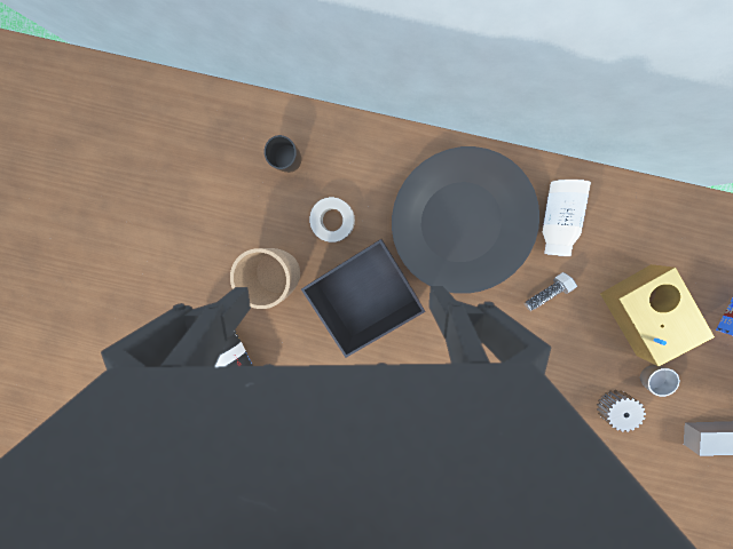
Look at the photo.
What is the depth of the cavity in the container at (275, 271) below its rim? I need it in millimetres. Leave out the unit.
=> 63
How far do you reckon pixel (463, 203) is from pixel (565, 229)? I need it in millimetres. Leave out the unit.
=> 129
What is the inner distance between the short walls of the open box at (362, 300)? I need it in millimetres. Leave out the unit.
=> 111
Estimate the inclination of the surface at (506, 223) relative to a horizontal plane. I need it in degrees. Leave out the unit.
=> 21
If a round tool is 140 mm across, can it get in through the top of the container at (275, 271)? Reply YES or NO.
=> NO
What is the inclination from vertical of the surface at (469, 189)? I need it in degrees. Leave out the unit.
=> 90
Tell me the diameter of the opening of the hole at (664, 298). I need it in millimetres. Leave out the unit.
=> 38
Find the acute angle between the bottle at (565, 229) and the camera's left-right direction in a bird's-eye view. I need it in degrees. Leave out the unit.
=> 85
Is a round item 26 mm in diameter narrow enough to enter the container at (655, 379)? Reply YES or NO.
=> YES
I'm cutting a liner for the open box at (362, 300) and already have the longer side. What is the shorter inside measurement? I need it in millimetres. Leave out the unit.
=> 99
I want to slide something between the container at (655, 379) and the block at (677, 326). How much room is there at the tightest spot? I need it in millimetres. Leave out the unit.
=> 20
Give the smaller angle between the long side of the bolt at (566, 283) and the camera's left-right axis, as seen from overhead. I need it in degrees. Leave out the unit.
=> 36
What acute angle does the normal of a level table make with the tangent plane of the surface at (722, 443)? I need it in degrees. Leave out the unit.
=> 90
